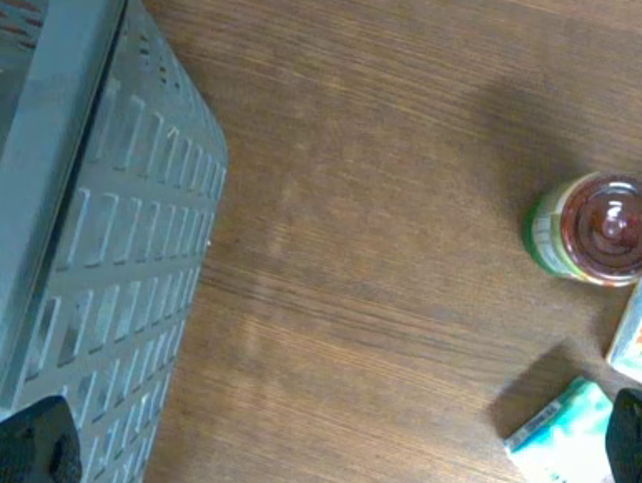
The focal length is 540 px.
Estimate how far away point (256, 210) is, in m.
0.406
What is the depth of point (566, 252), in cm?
31.7
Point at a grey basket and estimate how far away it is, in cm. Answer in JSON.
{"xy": [20, 145], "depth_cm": 14.5}
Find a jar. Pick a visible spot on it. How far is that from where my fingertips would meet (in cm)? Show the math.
Where the fingertips would meet: at (340, 424), depth: about 9.5 cm
Jar: at (597, 234), depth: about 31.2 cm
Ahead = object depth - fingertip depth = 31.2 - 9.5 = 21.7 cm
Right of the fingertips: about 14.7 cm
Down from the fingertips: about -3.3 cm
Total distance = sqrt(ahead^2 + right^2 + down^2) = sqrt(21.7^2 + 14.7^2 + (-3.3)^2) = 26.4 cm
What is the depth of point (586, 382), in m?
0.373
